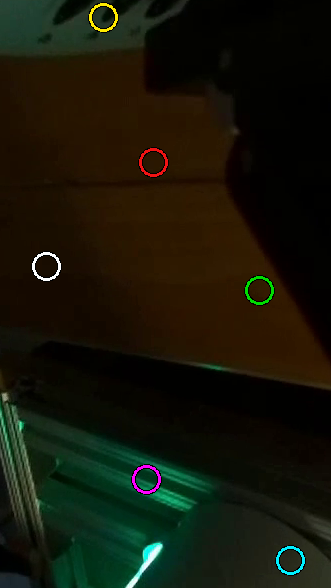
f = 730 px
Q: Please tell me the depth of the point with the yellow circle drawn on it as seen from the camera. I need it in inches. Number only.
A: 6.3
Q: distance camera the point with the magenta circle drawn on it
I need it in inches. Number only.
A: 20.5
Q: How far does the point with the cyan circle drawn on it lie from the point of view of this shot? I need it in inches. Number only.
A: 17.2
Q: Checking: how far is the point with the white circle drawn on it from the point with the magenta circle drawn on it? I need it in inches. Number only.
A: 8.9
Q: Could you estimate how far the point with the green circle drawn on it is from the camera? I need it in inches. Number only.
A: 11.0
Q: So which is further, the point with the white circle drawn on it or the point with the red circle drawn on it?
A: point with the white circle drawn on it
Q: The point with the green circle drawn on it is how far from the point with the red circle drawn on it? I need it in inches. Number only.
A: 2.5
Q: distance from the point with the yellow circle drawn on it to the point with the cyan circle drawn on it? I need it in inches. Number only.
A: 14.0
